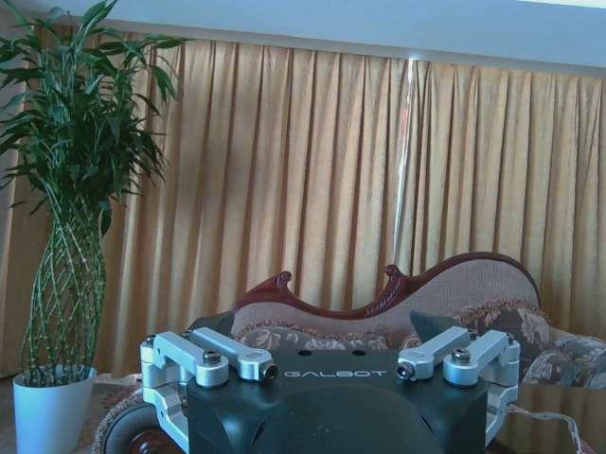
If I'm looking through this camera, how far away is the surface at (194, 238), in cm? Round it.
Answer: 249 cm
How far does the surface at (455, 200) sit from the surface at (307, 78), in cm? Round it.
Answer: 131 cm
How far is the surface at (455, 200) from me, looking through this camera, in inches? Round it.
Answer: 101 in
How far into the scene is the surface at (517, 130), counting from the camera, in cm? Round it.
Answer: 259 cm
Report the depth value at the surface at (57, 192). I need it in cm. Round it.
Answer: 173 cm
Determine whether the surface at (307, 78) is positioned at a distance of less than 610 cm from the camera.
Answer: yes
